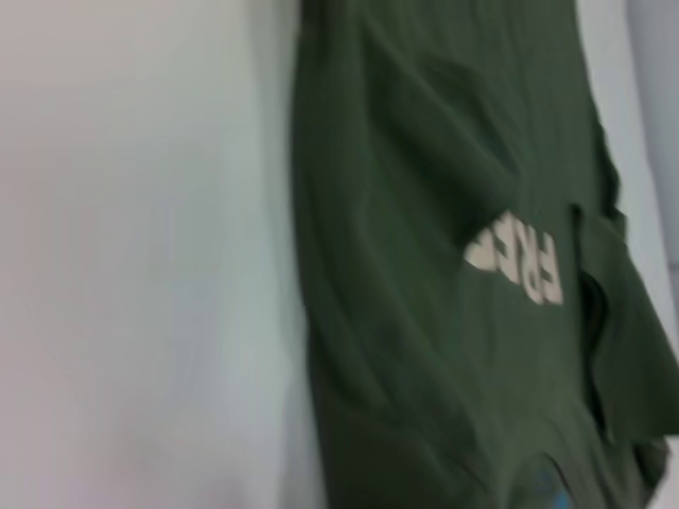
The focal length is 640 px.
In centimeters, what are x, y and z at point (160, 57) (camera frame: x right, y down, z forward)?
(-4.7, -5.5, 17.9)

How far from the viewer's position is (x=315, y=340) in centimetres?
21.0

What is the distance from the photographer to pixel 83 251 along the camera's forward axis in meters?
0.15

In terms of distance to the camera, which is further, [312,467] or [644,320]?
[644,320]

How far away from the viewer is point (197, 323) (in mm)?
171

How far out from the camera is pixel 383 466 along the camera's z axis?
201 millimetres

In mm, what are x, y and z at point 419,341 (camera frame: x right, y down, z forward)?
(29, 28, 217)

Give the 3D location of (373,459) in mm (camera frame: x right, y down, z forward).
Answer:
(13, 63, 202)

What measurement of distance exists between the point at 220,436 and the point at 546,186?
0.35 m

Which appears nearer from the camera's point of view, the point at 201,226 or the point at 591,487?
the point at 201,226

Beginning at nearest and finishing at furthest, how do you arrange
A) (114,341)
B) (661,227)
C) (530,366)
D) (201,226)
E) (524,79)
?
(114,341) → (201,226) → (530,366) → (524,79) → (661,227)

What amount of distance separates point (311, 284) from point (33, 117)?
0.327 feet

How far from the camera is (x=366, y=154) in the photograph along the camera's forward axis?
22.8cm

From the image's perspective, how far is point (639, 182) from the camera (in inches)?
31.03

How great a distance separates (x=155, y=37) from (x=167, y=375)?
3.61 inches

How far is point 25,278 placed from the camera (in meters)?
0.14

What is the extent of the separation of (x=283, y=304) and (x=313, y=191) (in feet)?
0.14

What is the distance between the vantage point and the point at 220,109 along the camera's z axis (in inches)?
7.66

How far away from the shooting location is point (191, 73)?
7.37 inches

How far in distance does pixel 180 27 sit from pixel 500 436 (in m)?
0.23

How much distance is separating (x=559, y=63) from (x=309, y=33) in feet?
1.24

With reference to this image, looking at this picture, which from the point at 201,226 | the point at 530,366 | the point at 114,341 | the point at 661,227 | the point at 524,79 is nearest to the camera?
the point at 114,341
